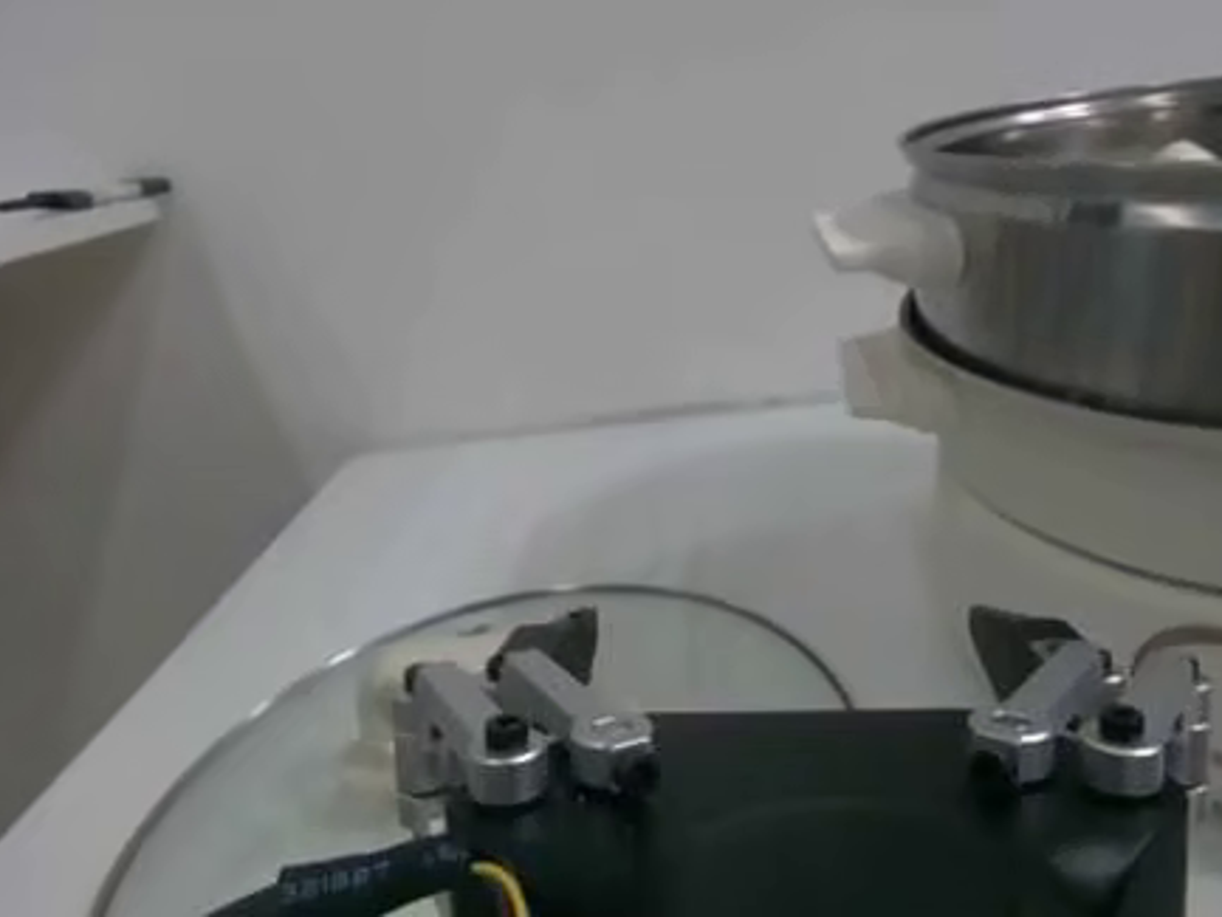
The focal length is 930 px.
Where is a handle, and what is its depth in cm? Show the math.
Location: (887, 238)
Edge pixels: (819, 239), (960, 239)
Size in pixels = 960 - 819 = 141 px
Physical size ~ 5.1 cm
Depth = focal length * physical size / size in pixels = 930 * 5.1 / 141 = 33.6 cm
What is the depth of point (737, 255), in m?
0.67
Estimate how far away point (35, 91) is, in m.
0.62
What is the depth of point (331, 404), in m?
0.71
